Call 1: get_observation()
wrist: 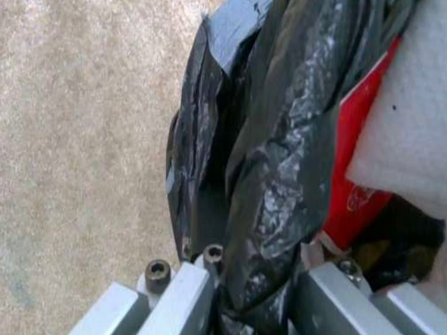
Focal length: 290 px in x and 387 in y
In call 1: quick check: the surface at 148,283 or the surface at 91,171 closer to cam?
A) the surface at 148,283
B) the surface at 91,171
A
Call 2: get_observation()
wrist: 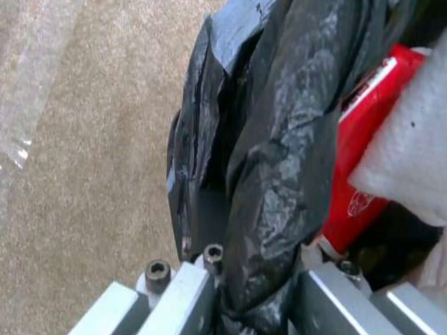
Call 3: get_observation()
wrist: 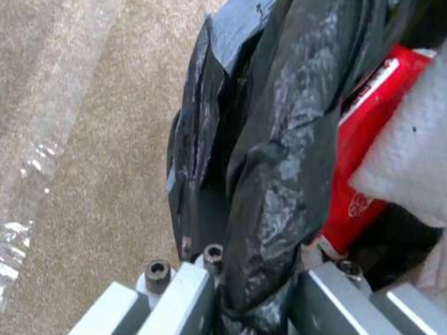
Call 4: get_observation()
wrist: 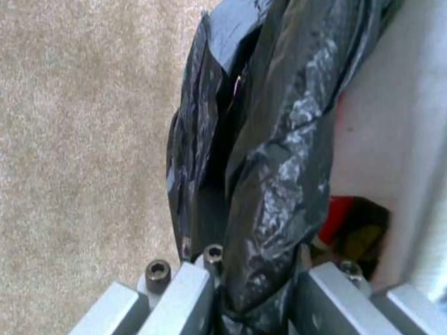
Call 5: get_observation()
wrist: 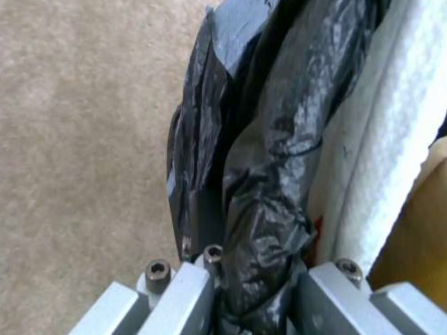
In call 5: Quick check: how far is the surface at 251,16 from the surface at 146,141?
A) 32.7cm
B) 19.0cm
A
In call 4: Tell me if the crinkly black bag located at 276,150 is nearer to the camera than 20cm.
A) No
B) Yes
B
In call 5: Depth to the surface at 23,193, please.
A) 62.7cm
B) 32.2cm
B
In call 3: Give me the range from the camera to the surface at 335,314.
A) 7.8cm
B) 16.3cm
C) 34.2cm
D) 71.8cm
A
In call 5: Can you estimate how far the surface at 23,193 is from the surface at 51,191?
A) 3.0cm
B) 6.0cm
A
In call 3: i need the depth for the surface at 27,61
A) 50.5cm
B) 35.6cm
B
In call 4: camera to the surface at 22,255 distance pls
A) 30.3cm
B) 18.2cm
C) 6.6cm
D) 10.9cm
A
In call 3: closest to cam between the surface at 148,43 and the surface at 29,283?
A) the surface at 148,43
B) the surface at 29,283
B
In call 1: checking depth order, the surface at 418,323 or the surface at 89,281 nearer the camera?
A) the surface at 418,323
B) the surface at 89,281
A
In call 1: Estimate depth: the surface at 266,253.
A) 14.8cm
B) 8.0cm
B
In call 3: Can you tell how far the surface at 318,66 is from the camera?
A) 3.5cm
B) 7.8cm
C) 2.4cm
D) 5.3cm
B
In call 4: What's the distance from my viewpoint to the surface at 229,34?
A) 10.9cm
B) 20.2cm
A
